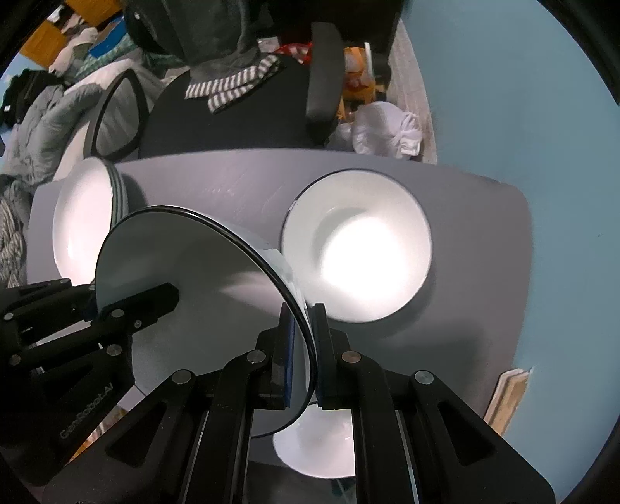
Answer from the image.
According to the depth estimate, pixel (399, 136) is 21 inches from the camera.
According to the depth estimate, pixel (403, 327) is 9 inches from the camera.
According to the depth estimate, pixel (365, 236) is 8 inches from the camera.
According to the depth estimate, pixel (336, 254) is 8 inches from the camera.
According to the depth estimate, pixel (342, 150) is 26 inches from the camera.
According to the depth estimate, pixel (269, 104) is 18 inches from the camera.
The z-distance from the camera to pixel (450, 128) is 16 inches.
